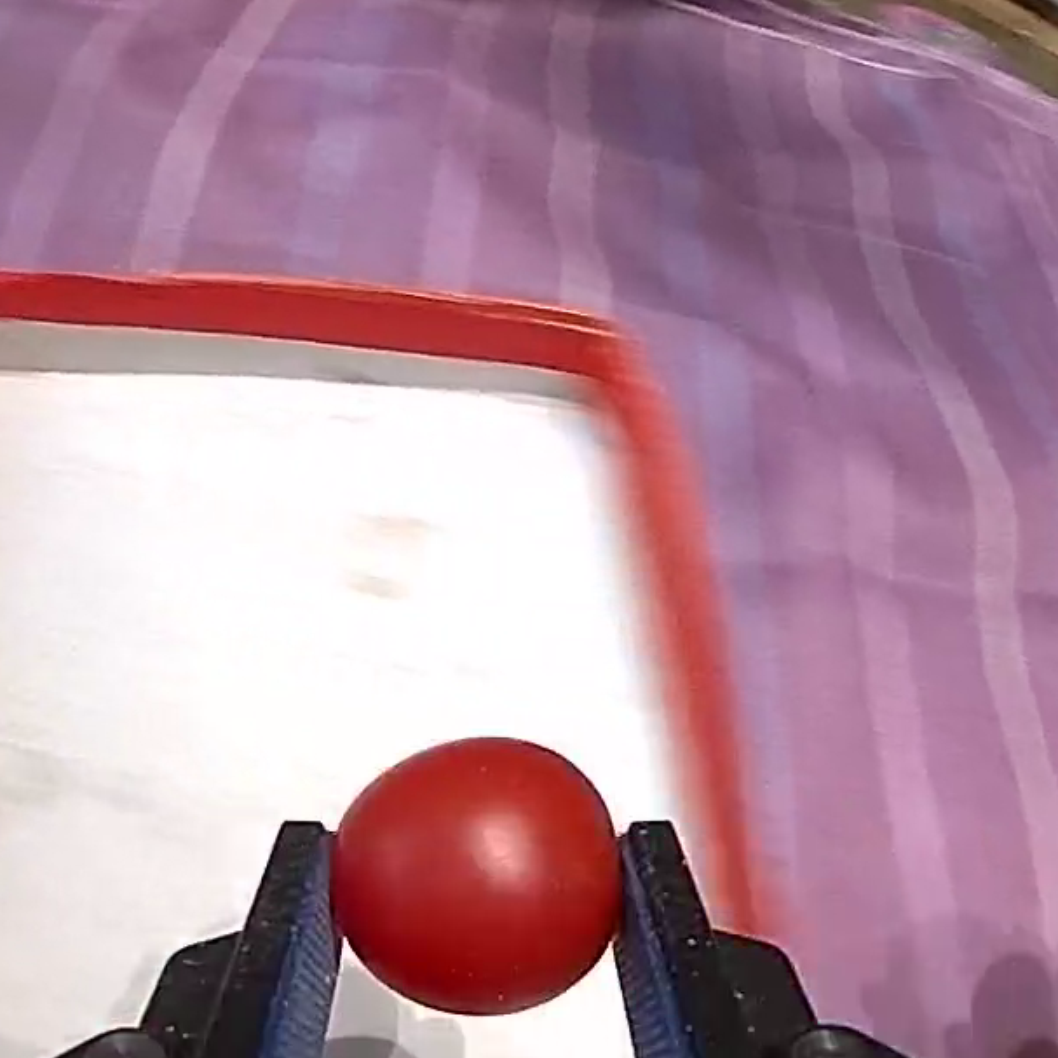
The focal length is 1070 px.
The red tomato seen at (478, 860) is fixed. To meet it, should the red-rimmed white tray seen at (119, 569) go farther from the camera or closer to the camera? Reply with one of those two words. closer
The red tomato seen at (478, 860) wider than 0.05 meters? no
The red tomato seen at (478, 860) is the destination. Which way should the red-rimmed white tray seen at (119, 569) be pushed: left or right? right
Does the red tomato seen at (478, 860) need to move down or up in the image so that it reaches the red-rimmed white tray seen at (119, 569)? up
